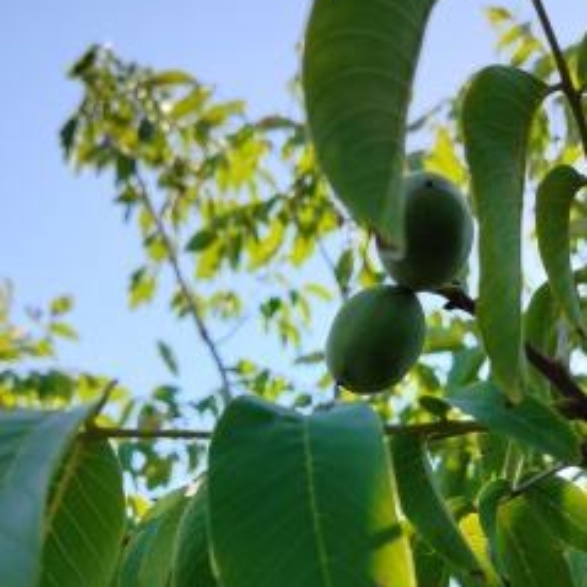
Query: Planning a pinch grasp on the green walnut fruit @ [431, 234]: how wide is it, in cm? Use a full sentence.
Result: To grasp the green walnut fruit @ [431, 234], the gripper must open about 3.7 cm.
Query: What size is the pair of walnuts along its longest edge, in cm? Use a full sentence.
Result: The estimate for the length of the pair of walnuts is 9.1 cm.
